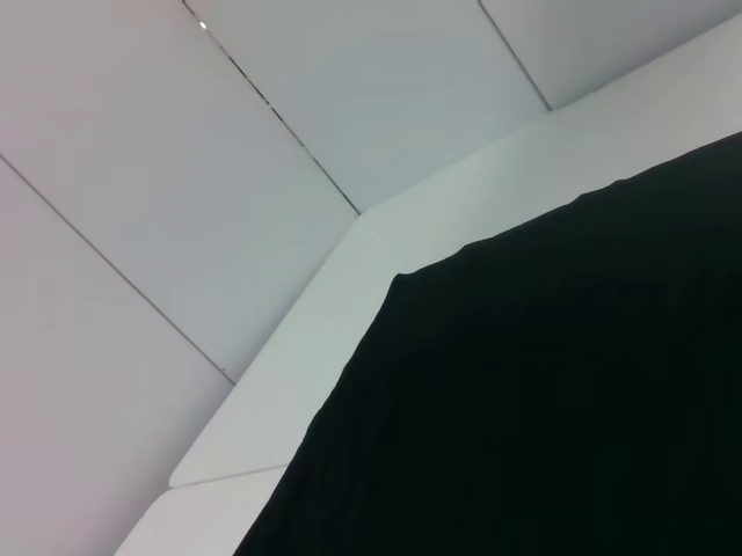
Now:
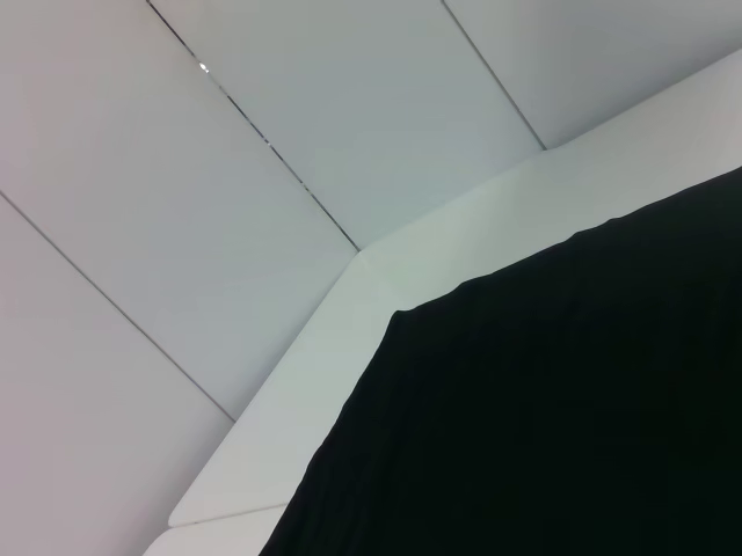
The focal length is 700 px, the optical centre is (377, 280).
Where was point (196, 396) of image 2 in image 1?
[196, 359]
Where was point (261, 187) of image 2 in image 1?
[261, 149]
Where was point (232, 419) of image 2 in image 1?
[232, 382]
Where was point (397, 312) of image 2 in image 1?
[397, 275]
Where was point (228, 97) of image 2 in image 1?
[227, 56]
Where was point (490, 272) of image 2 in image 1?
[493, 235]
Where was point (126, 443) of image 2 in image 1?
[127, 404]
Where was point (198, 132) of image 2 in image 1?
[197, 92]
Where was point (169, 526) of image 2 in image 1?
[170, 486]
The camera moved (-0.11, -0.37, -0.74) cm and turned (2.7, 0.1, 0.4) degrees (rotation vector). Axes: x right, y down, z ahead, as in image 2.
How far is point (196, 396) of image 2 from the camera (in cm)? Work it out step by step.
Match in image 1: (196, 359)
Lens distortion: small
With the camera's turn undone = (196, 359) rotated by (-2.7, -0.1, -0.4) degrees = (194, 394)
Disparity in x = 194 - 196 = -2 px, too small to triangulate
Estimated depth ~ 94.8 cm
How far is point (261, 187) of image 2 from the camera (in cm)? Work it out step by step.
Match in image 1: (261, 149)
Lens distortion: small
With the camera's turn undone = (261, 149) rotated by (-2.7, -0.1, -0.4) degrees = (260, 184)
Disparity in y = 184 - 187 = -3 px, too small to triangulate
Estimated depth ~ 110.0 cm
